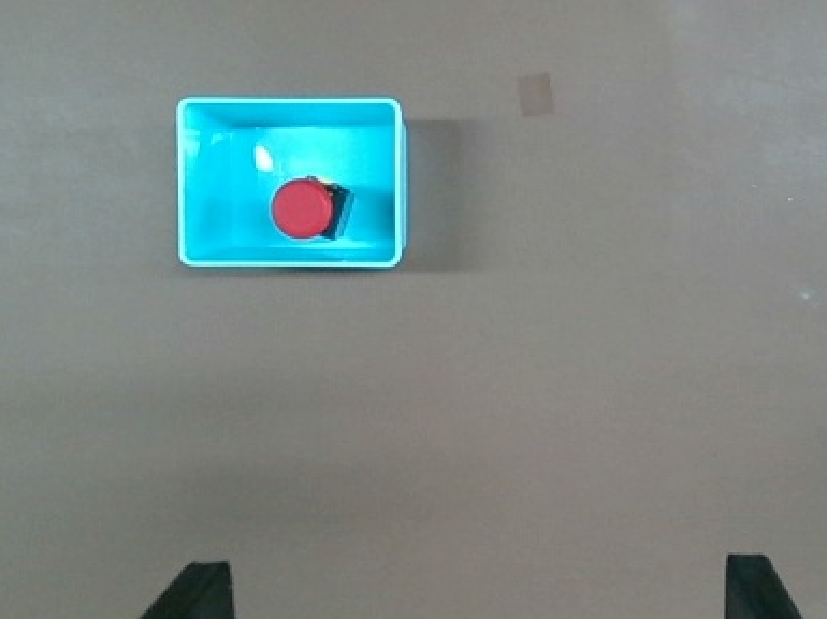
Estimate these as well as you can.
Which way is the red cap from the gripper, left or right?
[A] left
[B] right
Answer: A
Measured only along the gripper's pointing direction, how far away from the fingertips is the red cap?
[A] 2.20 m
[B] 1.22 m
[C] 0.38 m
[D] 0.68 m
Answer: C
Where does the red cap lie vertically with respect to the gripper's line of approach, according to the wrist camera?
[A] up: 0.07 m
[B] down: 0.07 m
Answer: A
